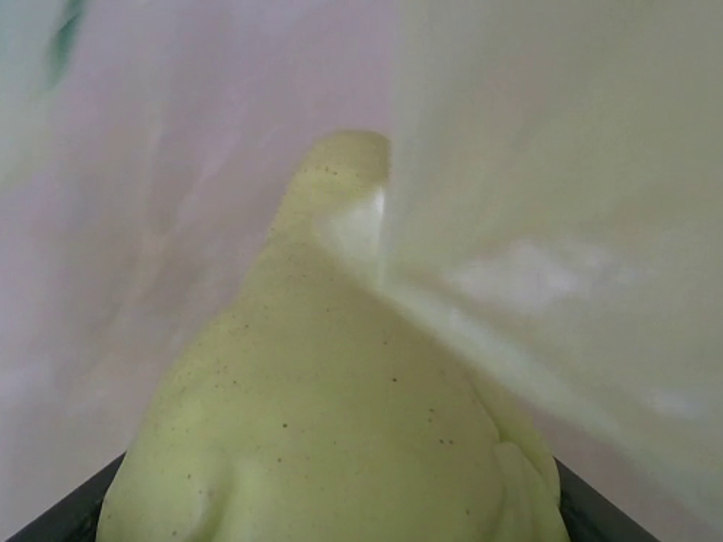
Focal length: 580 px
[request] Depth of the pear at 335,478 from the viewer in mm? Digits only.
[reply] 62
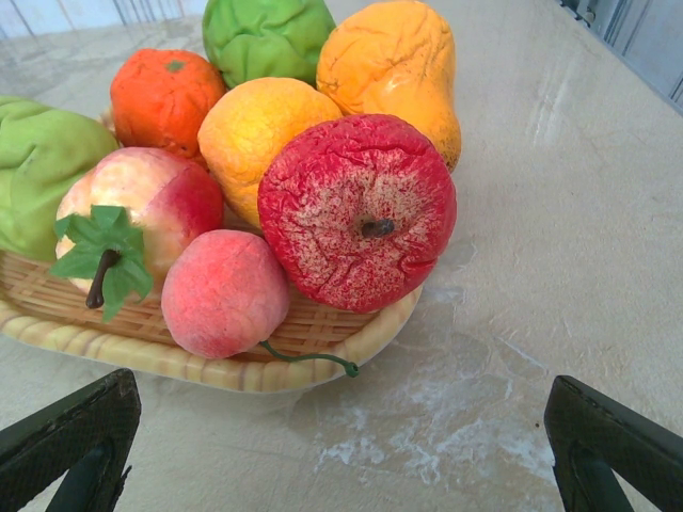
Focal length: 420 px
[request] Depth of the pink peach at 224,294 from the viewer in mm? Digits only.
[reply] 127
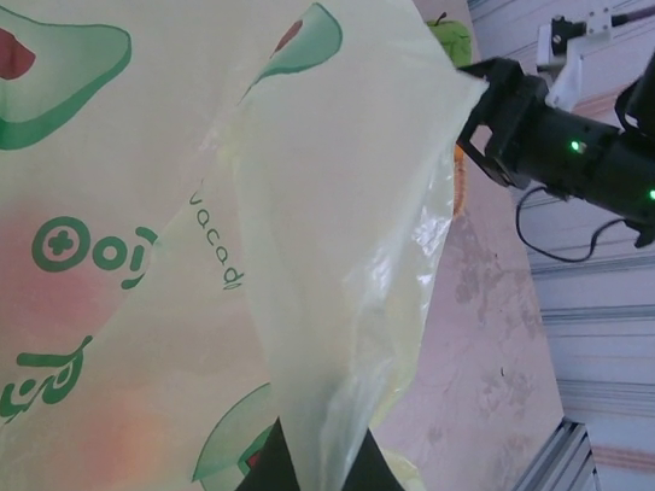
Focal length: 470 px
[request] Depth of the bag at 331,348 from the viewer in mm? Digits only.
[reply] 96
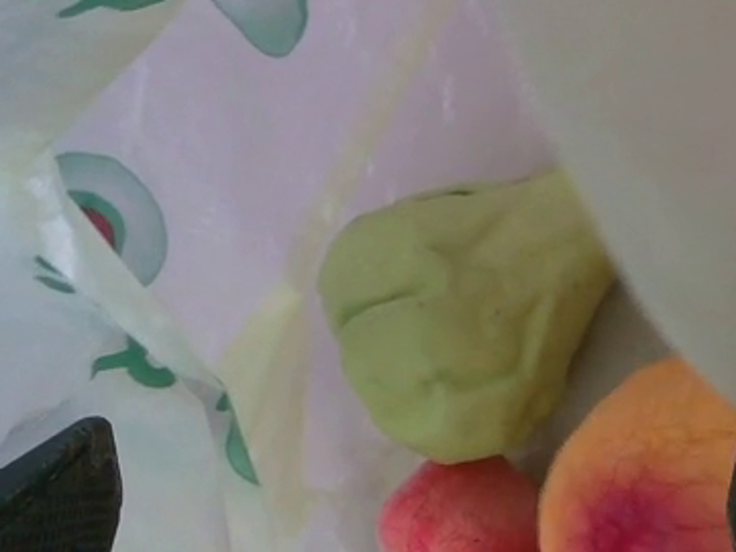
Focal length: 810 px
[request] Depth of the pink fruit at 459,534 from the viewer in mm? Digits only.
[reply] 183
